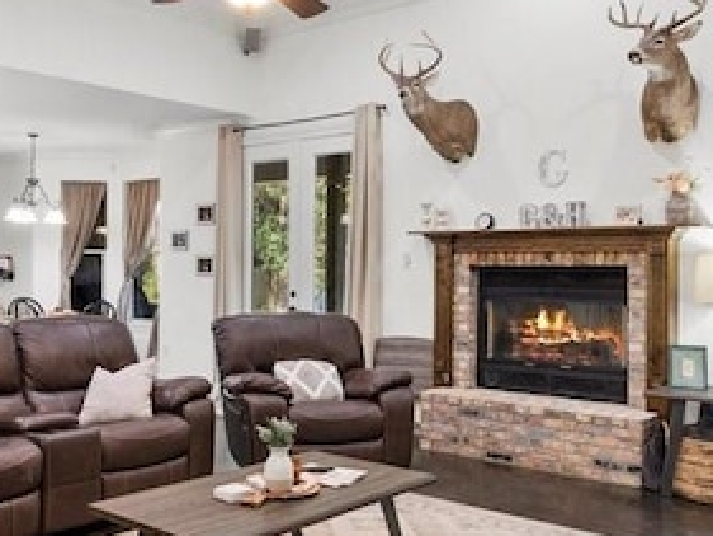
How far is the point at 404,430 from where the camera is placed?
5304 mm

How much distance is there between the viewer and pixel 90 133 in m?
9.46

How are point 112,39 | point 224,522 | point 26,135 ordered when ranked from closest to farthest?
point 224,522, point 112,39, point 26,135

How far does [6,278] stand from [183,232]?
4.20 meters

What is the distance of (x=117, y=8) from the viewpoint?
22.3 feet

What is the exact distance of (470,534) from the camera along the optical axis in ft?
14.0

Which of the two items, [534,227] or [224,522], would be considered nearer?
[224,522]

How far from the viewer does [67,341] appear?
15.4 feet

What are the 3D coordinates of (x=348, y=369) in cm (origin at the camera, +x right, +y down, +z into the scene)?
(-6, 69, 579)

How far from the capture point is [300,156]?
7779 mm

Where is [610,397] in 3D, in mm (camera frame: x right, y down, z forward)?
(1702, 881, 5961)

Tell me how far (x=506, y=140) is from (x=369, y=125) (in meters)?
1.21

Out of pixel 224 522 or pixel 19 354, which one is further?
pixel 19 354

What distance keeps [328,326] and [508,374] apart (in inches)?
57.7

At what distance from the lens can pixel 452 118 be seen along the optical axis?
6598 millimetres

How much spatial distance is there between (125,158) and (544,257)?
660 centimetres

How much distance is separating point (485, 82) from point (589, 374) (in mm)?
2297

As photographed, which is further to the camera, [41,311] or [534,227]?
[41,311]

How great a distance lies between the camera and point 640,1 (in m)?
5.93

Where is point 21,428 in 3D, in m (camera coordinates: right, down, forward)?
(-1.60, 0.76, 3.95)

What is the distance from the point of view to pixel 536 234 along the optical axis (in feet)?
20.1

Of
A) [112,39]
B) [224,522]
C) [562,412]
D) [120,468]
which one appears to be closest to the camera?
[224,522]

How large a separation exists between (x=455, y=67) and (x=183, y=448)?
12.5 ft
